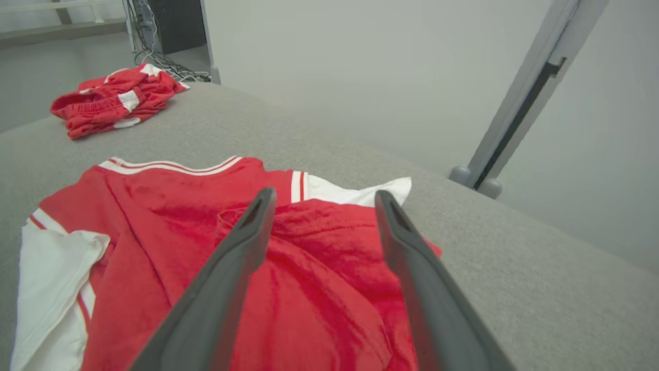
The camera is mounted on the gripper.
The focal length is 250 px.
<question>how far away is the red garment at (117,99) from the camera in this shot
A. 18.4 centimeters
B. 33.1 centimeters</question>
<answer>B</answer>
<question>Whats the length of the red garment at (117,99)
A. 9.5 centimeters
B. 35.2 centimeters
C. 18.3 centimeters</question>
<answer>C</answer>
